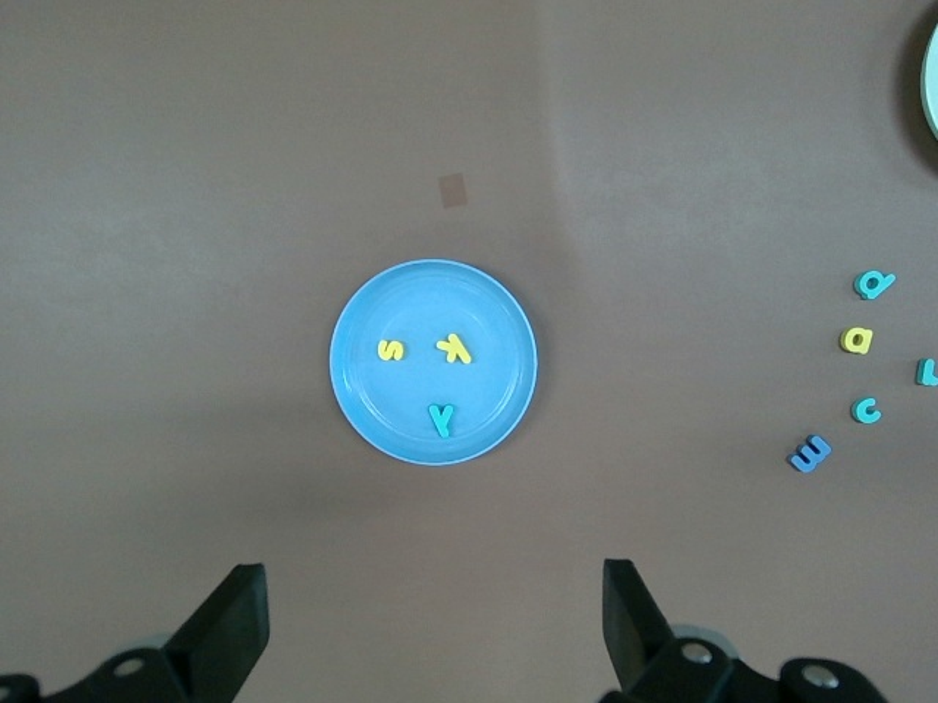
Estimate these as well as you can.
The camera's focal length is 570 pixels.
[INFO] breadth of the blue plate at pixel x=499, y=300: 19.9 centimeters
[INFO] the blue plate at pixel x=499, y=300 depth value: 54.3 centimeters
